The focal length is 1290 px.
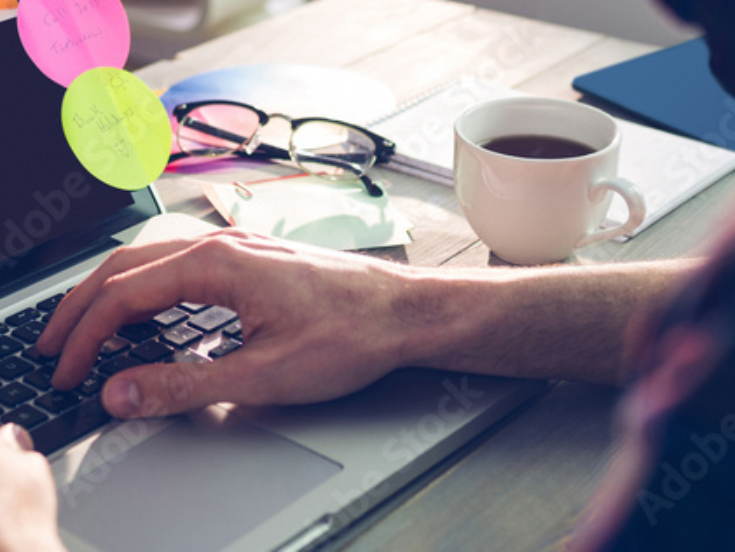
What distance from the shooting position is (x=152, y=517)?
0.62 meters

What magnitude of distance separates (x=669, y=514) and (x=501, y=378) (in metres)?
0.35

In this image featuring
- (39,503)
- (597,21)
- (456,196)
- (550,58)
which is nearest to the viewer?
(39,503)

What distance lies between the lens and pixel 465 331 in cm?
75

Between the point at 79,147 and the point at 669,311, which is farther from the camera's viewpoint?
the point at 79,147

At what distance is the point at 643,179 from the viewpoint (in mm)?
1022

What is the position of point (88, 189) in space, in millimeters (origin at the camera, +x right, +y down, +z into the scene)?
(-184, -57, 838)

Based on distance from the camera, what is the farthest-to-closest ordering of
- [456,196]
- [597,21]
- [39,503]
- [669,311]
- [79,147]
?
[597,21]
[456,196]
[79,147]
[39,503]
[669,311]

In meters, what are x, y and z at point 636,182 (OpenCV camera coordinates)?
(0.20, -0.07, 1.01)

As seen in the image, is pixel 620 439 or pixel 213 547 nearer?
pixel 213 547

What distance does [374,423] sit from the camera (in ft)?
2.33

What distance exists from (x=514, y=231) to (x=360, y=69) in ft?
1.39

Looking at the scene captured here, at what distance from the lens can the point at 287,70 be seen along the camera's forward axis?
1.21 metres

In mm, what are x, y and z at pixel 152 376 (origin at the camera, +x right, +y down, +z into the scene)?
(-115, 53, 687)

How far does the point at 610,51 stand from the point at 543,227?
47 centimetres

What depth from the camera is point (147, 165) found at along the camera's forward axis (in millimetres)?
850

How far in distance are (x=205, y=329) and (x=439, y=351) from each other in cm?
14

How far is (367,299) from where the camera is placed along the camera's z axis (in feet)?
2.44

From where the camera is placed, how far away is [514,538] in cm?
64

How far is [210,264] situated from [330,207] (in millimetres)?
245

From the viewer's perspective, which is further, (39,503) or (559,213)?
(559,213)

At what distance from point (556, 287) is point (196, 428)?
0.23 metres

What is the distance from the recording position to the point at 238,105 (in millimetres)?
1081
